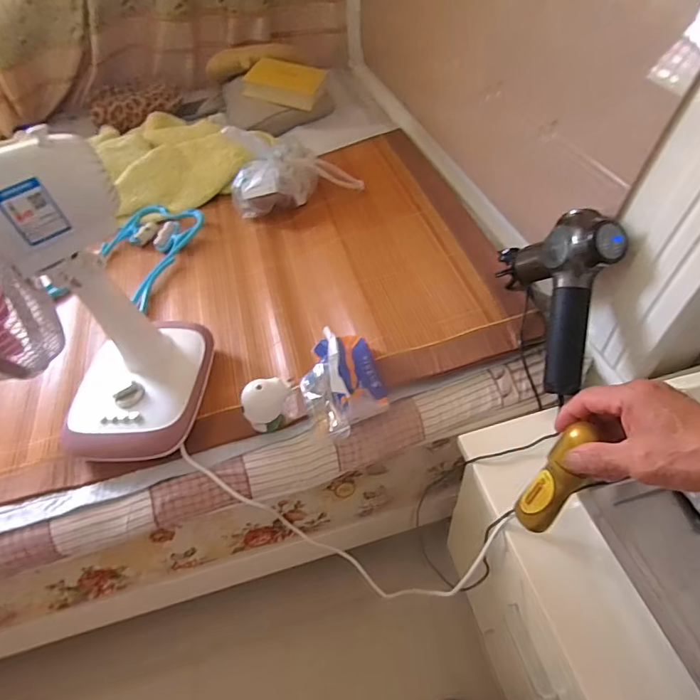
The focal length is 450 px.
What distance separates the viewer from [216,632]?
1.39 metres

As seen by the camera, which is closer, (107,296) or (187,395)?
(107,296)

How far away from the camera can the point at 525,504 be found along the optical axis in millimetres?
426

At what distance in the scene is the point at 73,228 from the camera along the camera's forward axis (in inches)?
20.16

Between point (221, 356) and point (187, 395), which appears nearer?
point (187, 395)

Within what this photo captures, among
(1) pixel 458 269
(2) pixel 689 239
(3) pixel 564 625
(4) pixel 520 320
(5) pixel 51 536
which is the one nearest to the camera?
(3) pixel 564 625

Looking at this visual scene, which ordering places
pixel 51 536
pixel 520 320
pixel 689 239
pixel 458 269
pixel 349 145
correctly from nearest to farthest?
pixel 689 239 < pixel 51 536 < pixel 520 320 < pixel 458 269 < pixel 349 145

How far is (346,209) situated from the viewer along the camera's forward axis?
3.426ft

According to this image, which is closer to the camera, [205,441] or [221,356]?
[205,441]

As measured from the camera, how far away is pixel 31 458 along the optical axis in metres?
0.71

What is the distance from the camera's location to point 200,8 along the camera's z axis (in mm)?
1534

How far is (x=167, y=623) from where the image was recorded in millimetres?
1345

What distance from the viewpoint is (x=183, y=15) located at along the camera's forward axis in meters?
1.53

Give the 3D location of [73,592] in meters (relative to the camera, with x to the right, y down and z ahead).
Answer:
(-0.450, 0.394, 0.739)

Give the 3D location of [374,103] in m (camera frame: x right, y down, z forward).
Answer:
(0.085, -0.854, 1.571)

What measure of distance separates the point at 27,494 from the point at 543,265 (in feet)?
2.73

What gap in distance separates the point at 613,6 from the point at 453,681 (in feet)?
5.04

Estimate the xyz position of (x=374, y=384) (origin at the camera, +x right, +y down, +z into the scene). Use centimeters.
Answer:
(3.8, 5.3, 70.1)

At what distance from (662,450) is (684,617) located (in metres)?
0.29

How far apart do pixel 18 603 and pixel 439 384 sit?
2.472 feet

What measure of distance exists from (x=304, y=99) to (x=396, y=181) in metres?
0.47

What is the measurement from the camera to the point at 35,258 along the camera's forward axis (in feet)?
1.70

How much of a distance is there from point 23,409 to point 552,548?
83.8 cm
